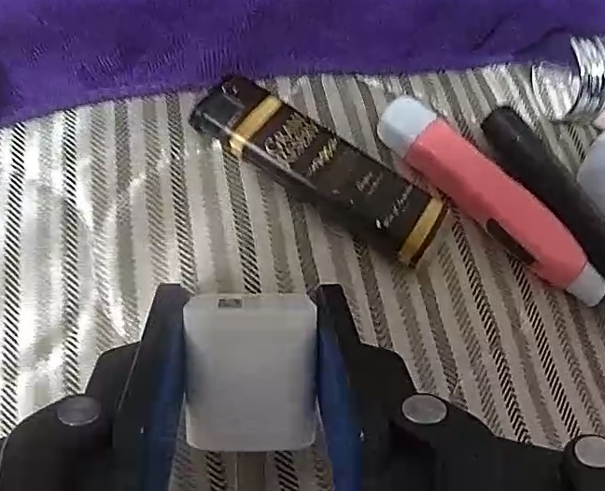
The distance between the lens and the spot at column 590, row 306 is 160 millimetres.
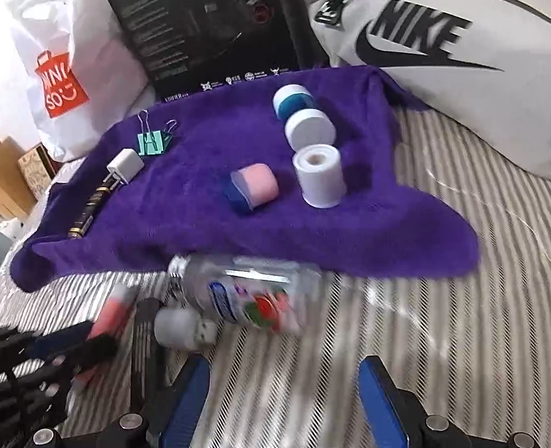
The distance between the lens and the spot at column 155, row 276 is 213 millimetres.
